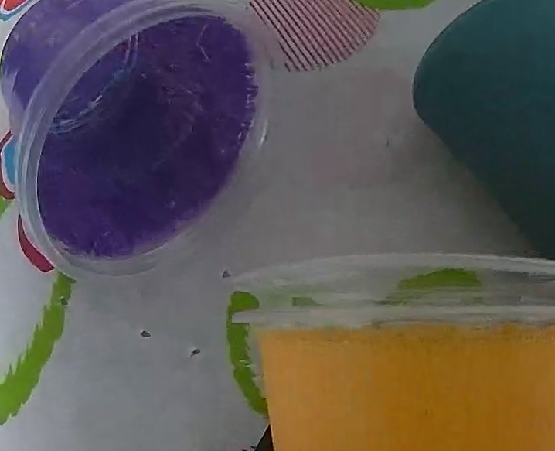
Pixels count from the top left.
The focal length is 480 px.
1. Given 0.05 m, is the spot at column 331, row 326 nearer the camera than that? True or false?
false
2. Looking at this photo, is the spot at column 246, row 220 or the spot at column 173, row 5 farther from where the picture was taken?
The spot at column 246, row 220 sits farther back.
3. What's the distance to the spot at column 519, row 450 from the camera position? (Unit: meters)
It's roughly 0.065 m from the lens.
